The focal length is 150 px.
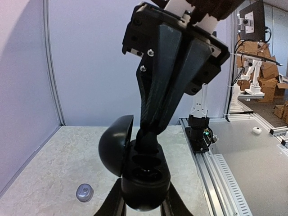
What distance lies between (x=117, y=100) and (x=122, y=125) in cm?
77.5

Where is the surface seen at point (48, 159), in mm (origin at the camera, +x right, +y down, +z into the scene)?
(-413, 234, 558)

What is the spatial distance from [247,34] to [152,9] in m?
0.85

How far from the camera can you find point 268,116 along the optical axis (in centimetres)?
237.8

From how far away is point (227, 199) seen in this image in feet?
1.16

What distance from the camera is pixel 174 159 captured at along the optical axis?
1.853 feet

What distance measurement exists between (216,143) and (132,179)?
669 millimetres

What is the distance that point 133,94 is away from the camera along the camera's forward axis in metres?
0.82

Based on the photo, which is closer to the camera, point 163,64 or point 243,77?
point 163,64

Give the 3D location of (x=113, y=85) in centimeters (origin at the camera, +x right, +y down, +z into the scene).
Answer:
(-16.0, -11.2, 81.2)

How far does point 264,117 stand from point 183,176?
2955 mm

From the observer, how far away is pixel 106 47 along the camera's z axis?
2.416 ft

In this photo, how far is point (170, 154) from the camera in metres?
0.59

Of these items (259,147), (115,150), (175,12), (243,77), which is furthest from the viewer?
(243,77)

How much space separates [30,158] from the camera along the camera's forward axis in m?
0.55

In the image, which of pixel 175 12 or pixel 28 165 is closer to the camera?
pixel 175 12

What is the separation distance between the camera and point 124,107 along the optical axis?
0.86m
